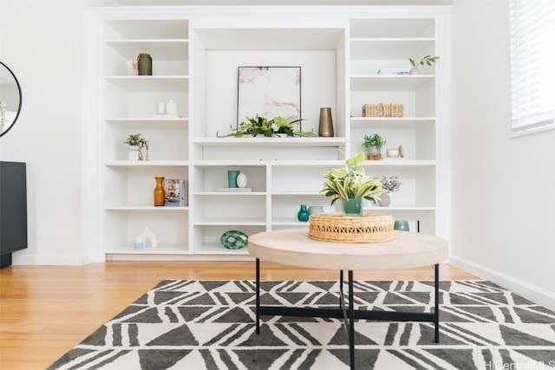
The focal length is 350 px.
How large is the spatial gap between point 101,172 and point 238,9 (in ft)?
6.30

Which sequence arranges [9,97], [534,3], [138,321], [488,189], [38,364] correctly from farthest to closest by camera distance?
[9,97] → [488,189] → [534,3] → [138,321] → [38,364]

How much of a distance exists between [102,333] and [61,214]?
1.88 m

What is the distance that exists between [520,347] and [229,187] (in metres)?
2.48

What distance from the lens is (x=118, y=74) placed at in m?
3.48

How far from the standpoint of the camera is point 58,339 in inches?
61.4

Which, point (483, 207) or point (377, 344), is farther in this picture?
point (483, 207)

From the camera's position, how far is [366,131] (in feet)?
11.7

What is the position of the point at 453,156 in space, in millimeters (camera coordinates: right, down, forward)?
(1544, -252, 3078)

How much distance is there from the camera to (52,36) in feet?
10.1

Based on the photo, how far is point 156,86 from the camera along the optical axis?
11.3ft

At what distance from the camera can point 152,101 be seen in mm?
3631

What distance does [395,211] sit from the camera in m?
3.56

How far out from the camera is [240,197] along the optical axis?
3.59 metres

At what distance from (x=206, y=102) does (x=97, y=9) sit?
48.9 inches

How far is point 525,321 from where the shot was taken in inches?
67.5

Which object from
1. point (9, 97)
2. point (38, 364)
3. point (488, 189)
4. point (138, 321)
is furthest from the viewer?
point (9, 97)

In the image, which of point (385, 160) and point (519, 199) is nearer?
point (519, 199)

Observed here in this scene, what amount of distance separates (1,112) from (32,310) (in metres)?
2.02

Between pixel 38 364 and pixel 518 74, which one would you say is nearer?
pixel 38 364

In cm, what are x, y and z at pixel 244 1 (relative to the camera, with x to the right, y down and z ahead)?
(-30, -166, 315)

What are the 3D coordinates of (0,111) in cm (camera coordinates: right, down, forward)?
(-240, -64, 304)

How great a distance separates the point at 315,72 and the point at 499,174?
1.97 meters
